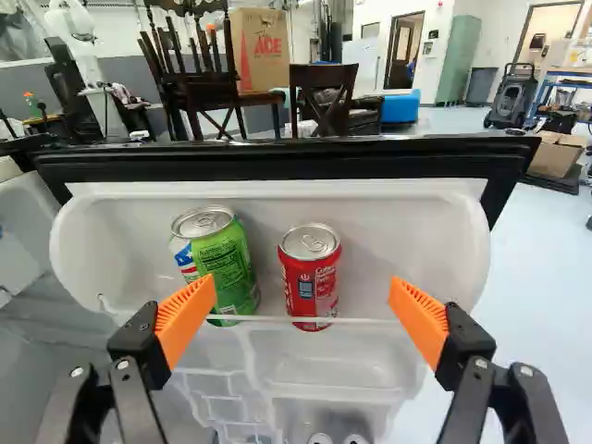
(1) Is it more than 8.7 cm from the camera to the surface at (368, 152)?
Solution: yes
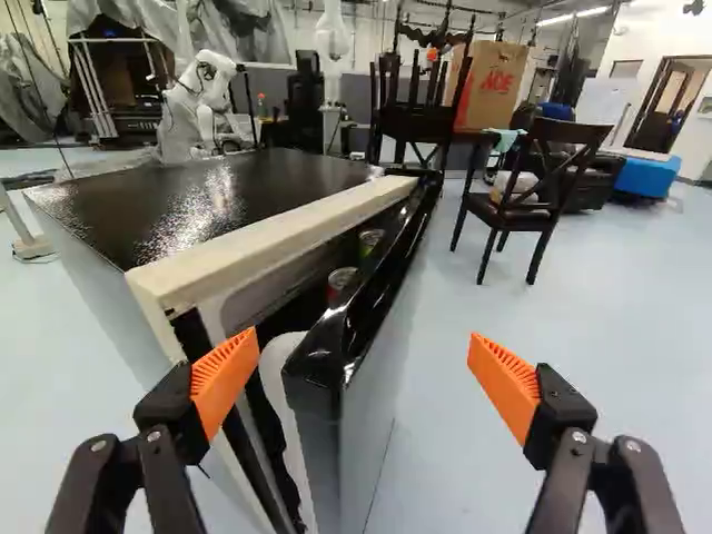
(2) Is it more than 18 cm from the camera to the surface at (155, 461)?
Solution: no
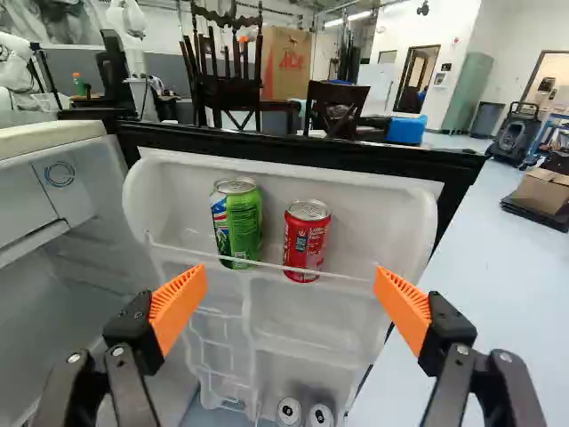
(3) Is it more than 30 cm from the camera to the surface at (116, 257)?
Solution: yes
